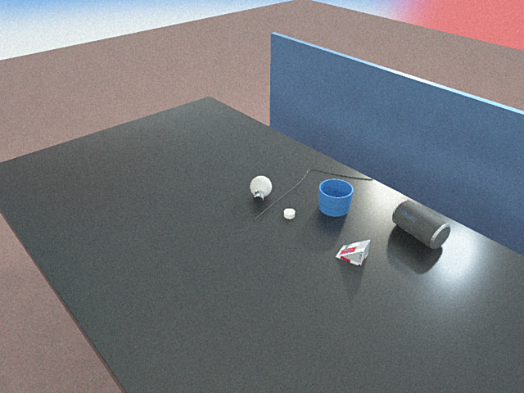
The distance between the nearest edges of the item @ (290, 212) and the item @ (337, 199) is 6.8cm.
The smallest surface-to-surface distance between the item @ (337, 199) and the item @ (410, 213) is 10.6cm.
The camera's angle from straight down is 55°.
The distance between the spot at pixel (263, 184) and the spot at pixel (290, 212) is 10.4cm.
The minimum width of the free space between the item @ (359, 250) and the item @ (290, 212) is 15.2cm.
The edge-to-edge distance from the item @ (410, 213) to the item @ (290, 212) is 23.5cm.
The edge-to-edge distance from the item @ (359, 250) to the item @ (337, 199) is 11.0cm.
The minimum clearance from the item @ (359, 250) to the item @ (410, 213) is 11.7cm.
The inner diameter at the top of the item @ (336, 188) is 7.9cm.
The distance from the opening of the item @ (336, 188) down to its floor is 5.1cm.
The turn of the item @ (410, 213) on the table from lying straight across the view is 56°.
